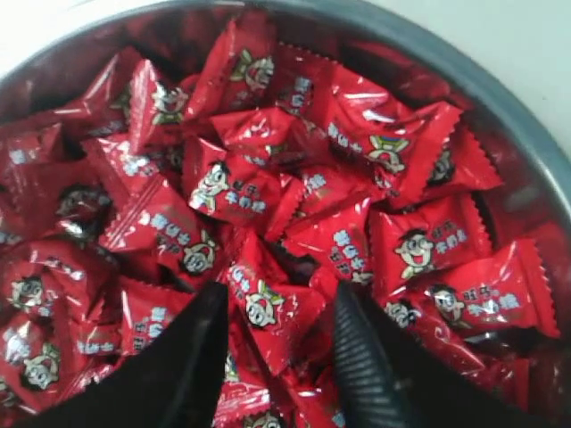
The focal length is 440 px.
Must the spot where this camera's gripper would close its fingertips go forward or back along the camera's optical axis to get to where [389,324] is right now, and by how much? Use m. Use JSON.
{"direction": "back", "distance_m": 0.028}

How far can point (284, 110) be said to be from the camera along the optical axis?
13.4 centimetres

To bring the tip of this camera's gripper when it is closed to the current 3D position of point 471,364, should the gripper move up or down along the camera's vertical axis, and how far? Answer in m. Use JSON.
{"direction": "down", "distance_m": 0.019}

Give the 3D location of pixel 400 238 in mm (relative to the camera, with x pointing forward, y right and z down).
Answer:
(136, 36, 13)

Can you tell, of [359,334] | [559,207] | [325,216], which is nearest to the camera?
[359,334]

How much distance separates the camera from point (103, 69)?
0.147 m

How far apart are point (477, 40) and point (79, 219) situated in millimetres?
150

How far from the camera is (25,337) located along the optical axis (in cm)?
15.9

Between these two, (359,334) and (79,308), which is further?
(79,308)

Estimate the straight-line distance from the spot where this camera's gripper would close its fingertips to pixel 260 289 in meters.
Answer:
0.024

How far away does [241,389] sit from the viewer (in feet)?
0.480

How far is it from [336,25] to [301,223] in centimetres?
5.9

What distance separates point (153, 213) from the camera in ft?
0.471

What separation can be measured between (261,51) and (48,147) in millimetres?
81

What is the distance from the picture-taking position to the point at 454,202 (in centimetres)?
14.1

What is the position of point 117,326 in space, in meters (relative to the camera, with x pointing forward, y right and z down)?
(0.152, -0.057, 0.045)

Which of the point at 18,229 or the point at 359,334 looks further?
the point at 18,229

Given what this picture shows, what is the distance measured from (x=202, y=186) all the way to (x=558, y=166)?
0.334 feet

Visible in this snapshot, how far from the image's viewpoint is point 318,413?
0.142 m

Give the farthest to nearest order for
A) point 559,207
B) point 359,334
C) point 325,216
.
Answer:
1. point 325,216
2. point 559,207
3. point 359,334

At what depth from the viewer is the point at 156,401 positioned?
6.5cm

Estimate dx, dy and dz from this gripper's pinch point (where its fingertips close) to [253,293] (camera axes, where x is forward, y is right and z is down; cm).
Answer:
(2.4, -0.9, 0.0)

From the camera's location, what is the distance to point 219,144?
0.146m

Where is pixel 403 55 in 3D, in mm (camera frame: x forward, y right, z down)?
(120, 33, -38)

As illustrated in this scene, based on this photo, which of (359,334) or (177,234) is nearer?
(359,334)

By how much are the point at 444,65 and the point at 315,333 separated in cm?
9.0

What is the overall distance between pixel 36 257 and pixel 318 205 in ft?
0.301
